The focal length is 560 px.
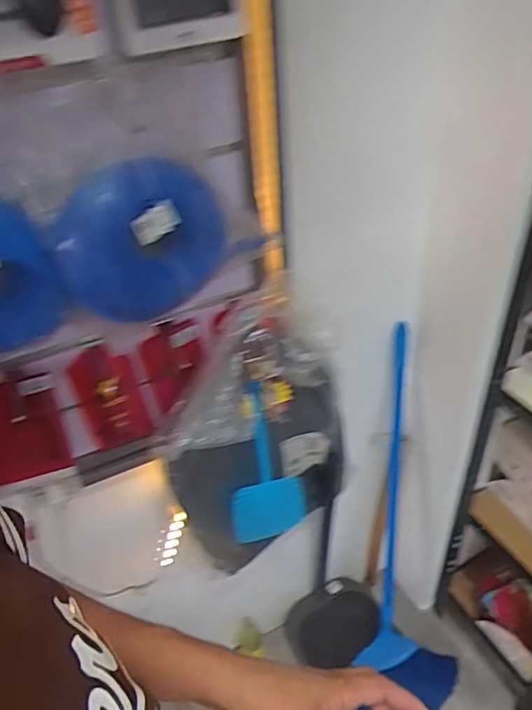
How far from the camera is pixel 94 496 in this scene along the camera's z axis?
0.875 meters

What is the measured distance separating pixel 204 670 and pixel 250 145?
0.561 meters

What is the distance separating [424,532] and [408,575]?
5.31 inches

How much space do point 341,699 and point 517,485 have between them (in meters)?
0.742

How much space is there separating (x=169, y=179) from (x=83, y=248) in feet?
0.377

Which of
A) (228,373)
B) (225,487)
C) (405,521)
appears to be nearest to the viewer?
(228,373)

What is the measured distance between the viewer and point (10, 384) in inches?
27.48

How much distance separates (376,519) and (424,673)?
0.353 metres

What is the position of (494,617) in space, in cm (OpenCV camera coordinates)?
(48.5, 55.6, 118.1)

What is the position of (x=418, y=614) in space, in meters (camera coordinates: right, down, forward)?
(0.376, 0.637, 1.368)

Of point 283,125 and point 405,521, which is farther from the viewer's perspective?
point 405,521

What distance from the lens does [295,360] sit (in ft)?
2.639

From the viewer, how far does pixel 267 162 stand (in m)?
0.711

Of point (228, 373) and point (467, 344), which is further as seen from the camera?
point (467, 344)

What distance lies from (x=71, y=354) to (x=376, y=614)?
989 millimetres

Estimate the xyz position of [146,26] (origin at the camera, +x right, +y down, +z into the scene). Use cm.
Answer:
(-11.7, -32.3, 54.8)

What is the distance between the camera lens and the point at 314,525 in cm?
117.9

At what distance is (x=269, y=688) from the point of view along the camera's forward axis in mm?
428

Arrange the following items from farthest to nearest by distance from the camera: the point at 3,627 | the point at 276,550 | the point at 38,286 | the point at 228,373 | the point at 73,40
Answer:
the point at 276,550 → the point at 228,373 → the point at 38,286 → the point at 73,40 → the point at 3,627

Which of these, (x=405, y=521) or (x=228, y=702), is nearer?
(x=228, y=702)

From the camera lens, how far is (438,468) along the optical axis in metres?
1.222

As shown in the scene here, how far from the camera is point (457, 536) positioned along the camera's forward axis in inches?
46.85

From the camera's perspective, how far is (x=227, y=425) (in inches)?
29.88
